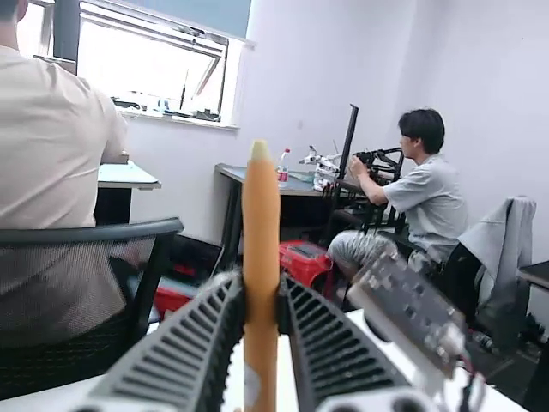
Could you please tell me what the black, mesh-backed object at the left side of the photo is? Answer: An office chair
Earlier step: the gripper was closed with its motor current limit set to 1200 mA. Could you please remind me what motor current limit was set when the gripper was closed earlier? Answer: The motor current limit was set to 1200 mA.
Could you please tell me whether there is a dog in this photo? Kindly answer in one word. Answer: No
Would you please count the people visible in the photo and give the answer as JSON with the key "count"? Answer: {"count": 2}
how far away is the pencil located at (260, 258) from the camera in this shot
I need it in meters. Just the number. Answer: 0.12
